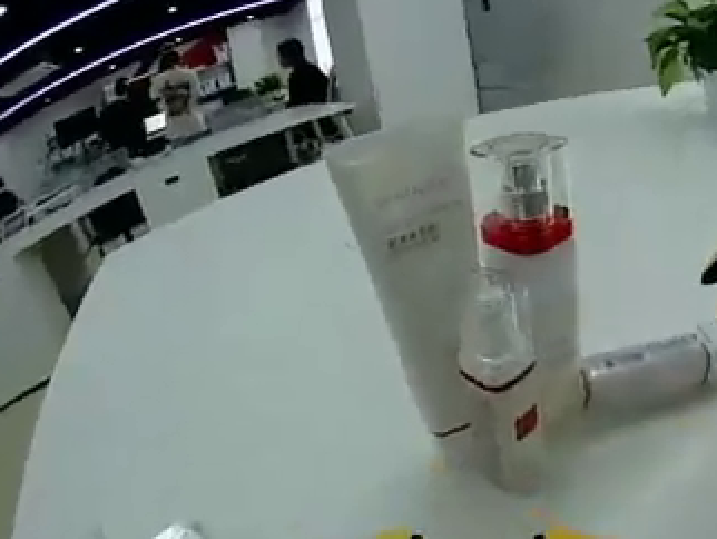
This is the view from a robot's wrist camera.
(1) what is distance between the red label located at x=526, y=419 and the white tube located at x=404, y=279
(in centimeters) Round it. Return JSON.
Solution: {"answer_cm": 8}
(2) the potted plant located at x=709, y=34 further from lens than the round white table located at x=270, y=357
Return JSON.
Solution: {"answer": true}
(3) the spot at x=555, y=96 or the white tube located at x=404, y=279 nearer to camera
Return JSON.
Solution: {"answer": "white tube located at x=404, y=279"}
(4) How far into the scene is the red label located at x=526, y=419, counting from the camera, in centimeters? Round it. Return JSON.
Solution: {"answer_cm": 20}
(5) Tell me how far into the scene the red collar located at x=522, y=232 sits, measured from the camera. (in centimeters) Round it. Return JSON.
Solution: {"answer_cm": 21}
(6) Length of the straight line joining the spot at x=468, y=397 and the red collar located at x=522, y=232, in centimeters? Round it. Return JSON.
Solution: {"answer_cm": 8}
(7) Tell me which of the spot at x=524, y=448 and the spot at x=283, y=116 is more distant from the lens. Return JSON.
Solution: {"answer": "spot at x=283, y=116"}
